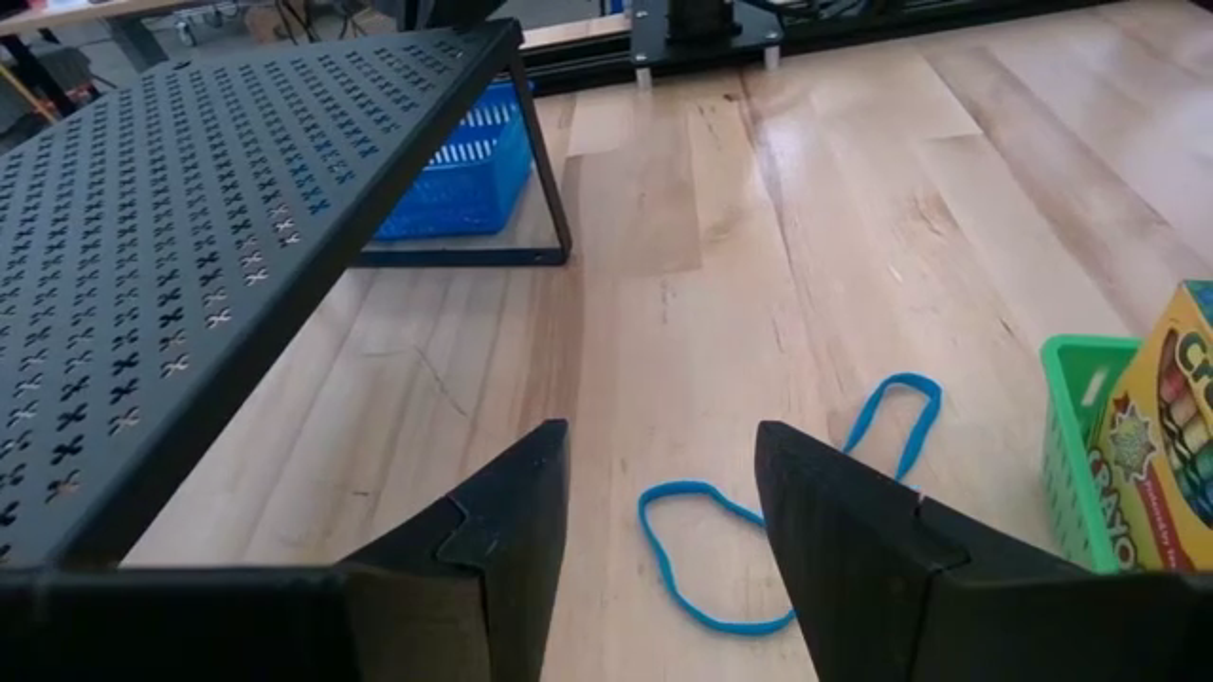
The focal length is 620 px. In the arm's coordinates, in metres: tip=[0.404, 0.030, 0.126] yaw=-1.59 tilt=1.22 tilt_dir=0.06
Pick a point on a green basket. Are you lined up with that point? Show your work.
Green basket: pixel (1085, 360)
Where the gripper would land if it went straight down: below the picture
Offset right in the picture ≈ 0.129 m
Offset up in the picture ≈ 0.074 m
Picture right, in the arm's axes = (cos(yaw), sin(yaw)) = (cos(-1.59), sin(-1.59)) = (-0.019, -1.000)
Picture up, in the arm's axes = (-sin(yaw), cos(yaw)) = (1.000, -0.019)
Move = offset right * picture right + offset up * picture up = 0.129 * (-0.019, -1.000) + 0.074 * (1.000, -0.019) = (0.072, -0.130) m
Target = tip + move = (0.404, 0.030) + (0.072, -0.130) = (0.476, -0.100) m
Distance to move = sqrt(0.072^2 + (-0.130)^2) = 0.149 m
Lined up (within 0.02 m)? 0.149 >= 0.02, so no
